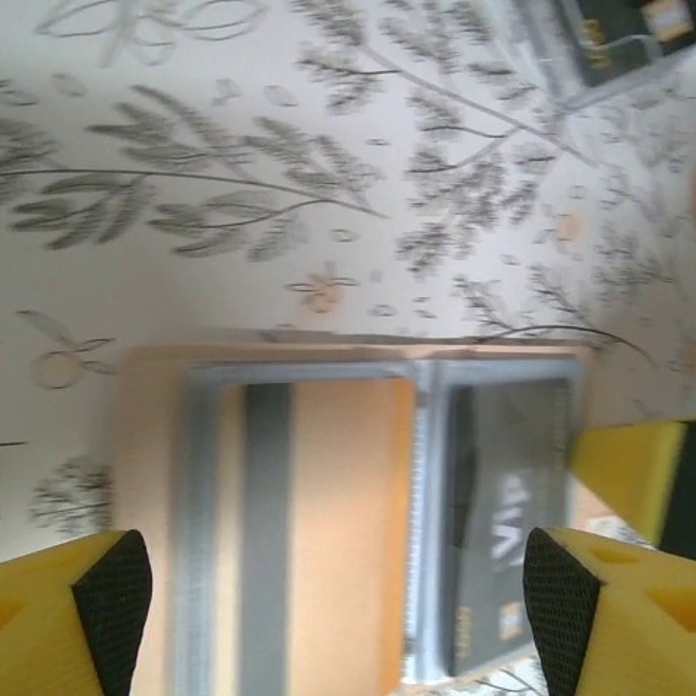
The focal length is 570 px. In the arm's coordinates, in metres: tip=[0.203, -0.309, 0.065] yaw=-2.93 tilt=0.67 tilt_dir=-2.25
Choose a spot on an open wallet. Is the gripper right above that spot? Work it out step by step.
Open wallet: at (152, 435)
Going straight down, the gripper lands at: (242, 493)
Offset right in the picture ~ -0.017 m
Offset up in the picture ~ 0.014 m
Picture right, in the arm's axes = (cos(yaw), sin(yaw)) = (cos(-2.93), sin(-2.93)) = (-0.978, -0.210)
Picture up, in the arm's axes = (-sin(yaw), cos(yaw)) = (0.210, -0.978)
Move = offset right * picture right + offset up * picture up = -0.017 * (-0.978, -0.210) + 0.014 * (0.210, -0.978) = (0.020, -0.010) m
Goal = tip + move = (0.203, -0.309) + (0.020, -0.010) = (0.223, -0.319) m
Length of the move = sqrt(0.020**2 + (-0.010)**2) = 0.022 m
Lined up (within 0.02 m)? 0.022 >= 0.02, so no
